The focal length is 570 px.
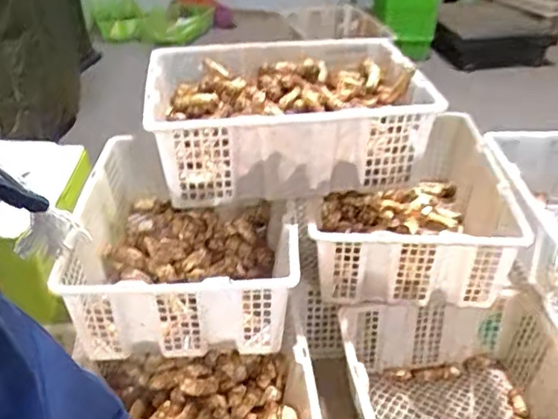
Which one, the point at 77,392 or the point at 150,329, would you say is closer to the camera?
the point at 77,392

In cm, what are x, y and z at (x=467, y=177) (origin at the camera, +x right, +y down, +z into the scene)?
(39.1, -6.6, 119.1)

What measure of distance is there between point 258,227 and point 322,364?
0.306 m

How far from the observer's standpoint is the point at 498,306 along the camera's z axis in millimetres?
1031

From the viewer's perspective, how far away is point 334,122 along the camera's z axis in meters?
0.883

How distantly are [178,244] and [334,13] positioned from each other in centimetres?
191.6

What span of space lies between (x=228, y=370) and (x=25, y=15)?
1.106 m

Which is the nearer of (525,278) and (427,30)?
(525,278)

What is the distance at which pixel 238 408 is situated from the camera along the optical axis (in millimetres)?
923

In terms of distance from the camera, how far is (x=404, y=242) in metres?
0.898

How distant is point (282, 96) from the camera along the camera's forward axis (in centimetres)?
102.5

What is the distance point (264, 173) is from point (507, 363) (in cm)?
58.0

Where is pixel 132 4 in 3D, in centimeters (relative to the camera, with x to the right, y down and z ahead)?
(-64.8, -90.7, 253.8)

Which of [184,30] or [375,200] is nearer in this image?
[375,200]

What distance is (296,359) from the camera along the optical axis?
0.904m

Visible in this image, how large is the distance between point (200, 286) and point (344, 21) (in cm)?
203.7

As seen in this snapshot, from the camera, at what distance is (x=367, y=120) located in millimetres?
890

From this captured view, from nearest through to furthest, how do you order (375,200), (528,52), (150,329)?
(150,329) → (375,200) → (528,52)

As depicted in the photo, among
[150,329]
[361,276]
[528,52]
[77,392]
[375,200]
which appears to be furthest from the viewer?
[528,52]

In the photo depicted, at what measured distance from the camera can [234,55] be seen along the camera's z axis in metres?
1.152

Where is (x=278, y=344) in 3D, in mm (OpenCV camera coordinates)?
(-1, 209, 888)

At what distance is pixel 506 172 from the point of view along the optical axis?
1137 millimetres

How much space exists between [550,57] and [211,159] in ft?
6.062
